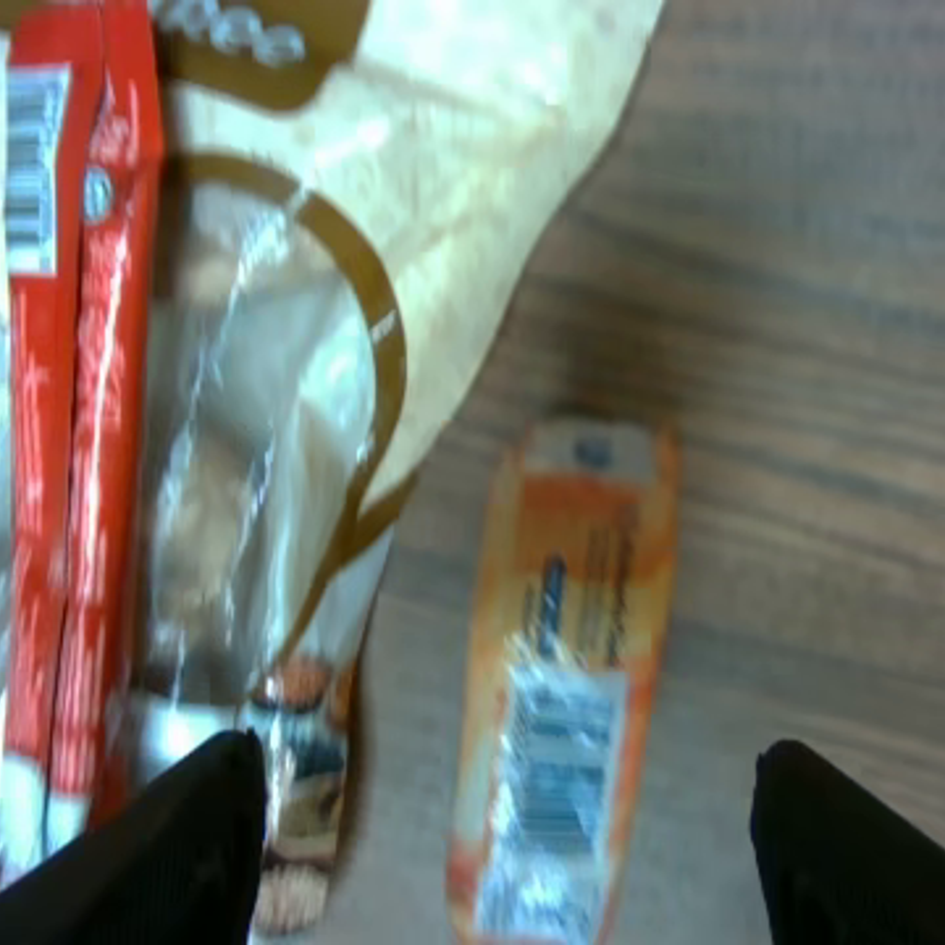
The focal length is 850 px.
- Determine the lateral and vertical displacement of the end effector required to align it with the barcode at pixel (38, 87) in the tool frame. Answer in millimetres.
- 76 millimetres left, then 70 millimetres up
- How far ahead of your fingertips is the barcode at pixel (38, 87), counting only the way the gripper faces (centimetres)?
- 7.3 centimetres
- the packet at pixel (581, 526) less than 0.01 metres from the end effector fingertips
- no
